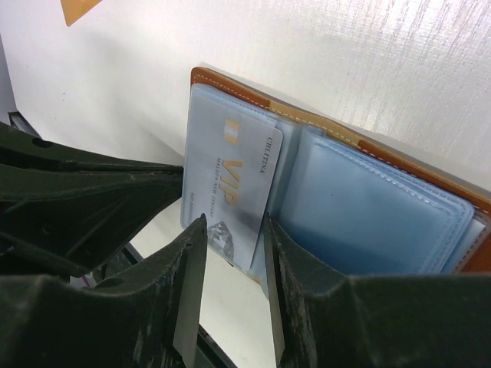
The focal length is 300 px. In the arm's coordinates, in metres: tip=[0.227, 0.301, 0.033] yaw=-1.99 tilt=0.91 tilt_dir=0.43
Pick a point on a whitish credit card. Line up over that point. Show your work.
Whitish credit card: pixel (234, 141)
Going straight down, the gripper lands at: (245, 221)
Gap right in the image ≈ -0.005 m
Gap up in the image ≈ 0.040 m
Image right, in the arm's axes = (cos(yaw), sin(yaw)) = (cos(-1.99), sin(-1.99)) = (-0.407, -0.913)
Image up, in the arm's axes = (-sin(yaw), cos(yaw)) = (0.913, -0.407)
Move = gap right * image right + gap up * image up = -0.005 * (-0.407, -0.913) + 0.040 * (0.913, -0.407) = (0.039, -0.012) m
New position = tip + move = (0.227, 0.301) + (0.039, -0.012) = (0.266, 0.289) m
Length of the move = sqrt(0.039^2 + (-0.012)^2) = 0.041 m
Lined up to begin with (within 0.02 m)? 0.041 >= 0.02, so no
